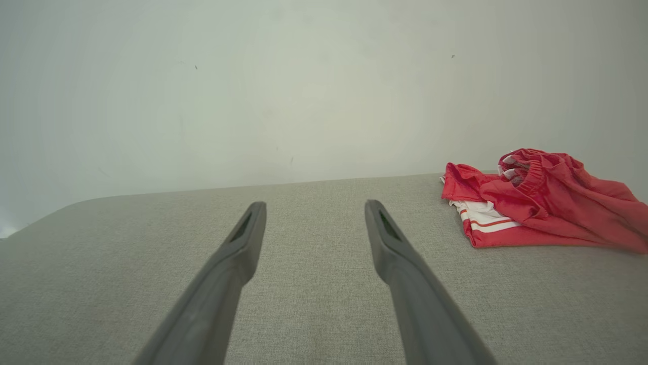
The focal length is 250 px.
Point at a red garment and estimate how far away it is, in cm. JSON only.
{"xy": [583, 208], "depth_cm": 26.6}
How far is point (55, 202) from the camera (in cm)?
80.2
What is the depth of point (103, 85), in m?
0.616
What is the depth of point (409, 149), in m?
0.615
